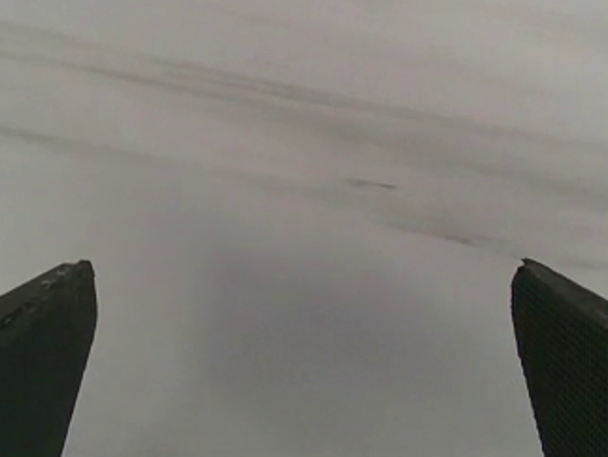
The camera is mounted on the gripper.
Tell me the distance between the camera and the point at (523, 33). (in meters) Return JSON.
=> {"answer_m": 0.287}
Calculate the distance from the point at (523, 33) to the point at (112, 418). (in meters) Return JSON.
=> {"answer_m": 0.207}
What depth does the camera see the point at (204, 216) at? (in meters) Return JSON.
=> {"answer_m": 0.242}
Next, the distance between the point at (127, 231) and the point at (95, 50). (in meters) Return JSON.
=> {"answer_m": 0.076}
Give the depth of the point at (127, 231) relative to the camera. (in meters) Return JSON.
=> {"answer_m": 0.237}
